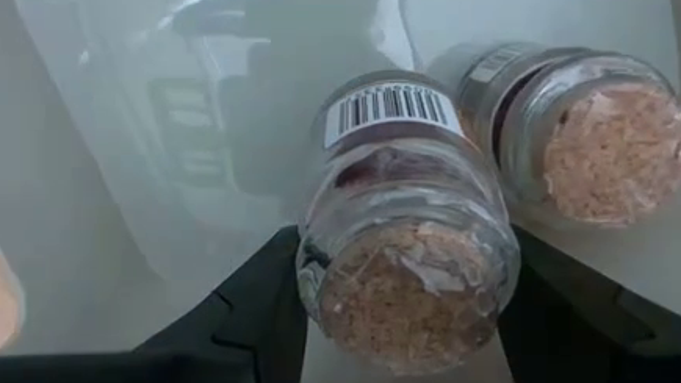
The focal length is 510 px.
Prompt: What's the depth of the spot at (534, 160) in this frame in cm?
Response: 9.8 centimetres

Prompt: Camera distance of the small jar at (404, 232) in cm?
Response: 7.5 centimetres

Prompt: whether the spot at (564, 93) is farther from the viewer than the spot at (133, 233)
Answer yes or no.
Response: no

